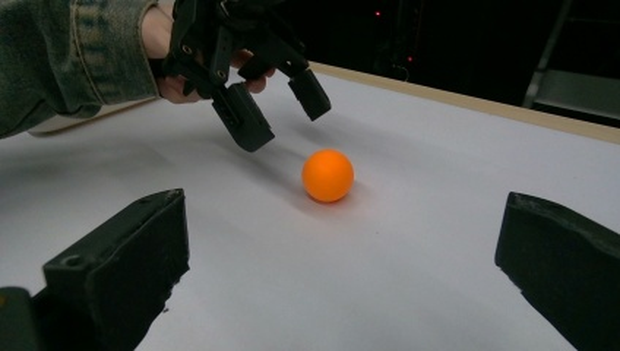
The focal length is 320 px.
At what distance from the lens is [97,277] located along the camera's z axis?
5.5cm

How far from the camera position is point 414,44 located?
170.9cm

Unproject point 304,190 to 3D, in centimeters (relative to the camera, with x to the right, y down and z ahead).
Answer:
(-0.4, 1.3, 26.7)

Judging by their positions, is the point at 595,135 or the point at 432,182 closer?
the point at 432,182

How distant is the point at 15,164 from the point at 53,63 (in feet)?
0.498

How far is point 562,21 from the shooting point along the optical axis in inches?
48.62

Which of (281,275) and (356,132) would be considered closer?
(281,275)

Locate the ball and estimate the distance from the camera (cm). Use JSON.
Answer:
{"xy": [329, 176], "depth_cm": 22.9}

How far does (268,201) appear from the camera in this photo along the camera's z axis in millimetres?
258

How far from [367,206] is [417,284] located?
0.074 m

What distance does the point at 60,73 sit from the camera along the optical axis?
0.239 meters

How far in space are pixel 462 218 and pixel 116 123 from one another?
1.290ft

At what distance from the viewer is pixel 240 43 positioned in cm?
23.8

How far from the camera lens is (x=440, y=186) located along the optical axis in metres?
0.265

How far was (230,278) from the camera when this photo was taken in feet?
0.653

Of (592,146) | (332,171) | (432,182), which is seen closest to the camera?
(332,171)

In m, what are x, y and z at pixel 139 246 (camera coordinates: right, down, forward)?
(-0.036, 0.015, 0.067)

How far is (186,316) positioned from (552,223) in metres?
0.179
